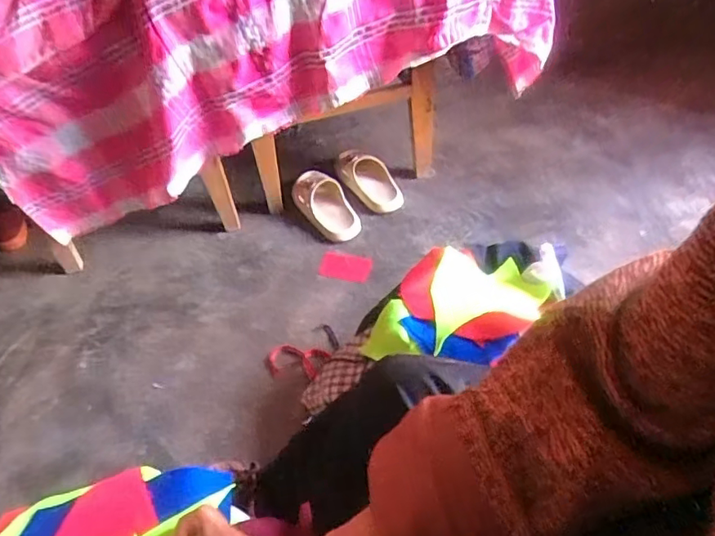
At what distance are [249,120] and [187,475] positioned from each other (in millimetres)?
650

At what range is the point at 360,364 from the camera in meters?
0.832

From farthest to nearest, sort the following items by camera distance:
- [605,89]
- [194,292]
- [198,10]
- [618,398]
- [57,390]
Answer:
[605,89] → [194,292] → [57,390] → [198,10] → [618,398]

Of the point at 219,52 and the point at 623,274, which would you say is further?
the point at 219,52

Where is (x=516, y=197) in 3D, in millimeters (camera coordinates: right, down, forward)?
(336, -149, 1193)

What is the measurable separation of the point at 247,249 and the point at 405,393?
0.734 m

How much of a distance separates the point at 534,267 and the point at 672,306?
1.726 feet

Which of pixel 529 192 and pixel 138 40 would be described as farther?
pixel 529 192

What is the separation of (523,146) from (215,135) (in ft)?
2.443

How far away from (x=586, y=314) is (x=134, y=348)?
0.876m

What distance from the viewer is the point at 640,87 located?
1536 millimetres

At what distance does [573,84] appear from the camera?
1.519 m

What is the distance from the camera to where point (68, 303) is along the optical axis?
1.100m

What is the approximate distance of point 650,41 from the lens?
1.604 meters

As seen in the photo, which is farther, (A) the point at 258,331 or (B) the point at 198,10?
(A) the point at 258,331

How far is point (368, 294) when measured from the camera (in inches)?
42.39

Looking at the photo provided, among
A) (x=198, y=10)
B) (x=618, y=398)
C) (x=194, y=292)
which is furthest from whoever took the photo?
(x=194, y=292)

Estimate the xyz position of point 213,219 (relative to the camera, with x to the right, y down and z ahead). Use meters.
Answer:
(-0.311, -0.105, 1.209)

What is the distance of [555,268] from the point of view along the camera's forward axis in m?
0.780

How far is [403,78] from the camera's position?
3.402ft

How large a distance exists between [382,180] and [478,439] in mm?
913

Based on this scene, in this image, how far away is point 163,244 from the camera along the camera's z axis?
3.892 ft

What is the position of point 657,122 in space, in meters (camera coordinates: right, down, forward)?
(0.725, -0.351, 1.375)
